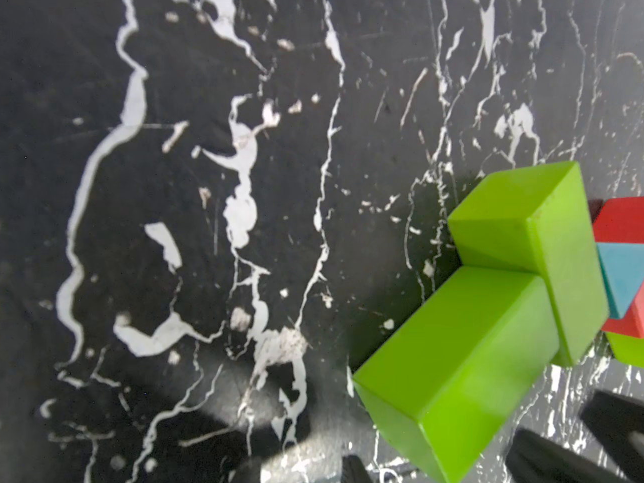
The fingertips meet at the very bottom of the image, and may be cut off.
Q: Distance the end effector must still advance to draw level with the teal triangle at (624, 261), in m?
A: About 0.053 metres.
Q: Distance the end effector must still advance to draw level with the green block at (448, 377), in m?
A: About 0.007 metres.
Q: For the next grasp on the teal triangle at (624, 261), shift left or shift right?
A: Hmm, right.
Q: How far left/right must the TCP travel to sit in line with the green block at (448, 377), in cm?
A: About 3.8 centimetres right.
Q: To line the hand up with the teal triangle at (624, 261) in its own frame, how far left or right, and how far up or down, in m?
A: The gripper should go 0.120 metres right and 0.039 metres up.
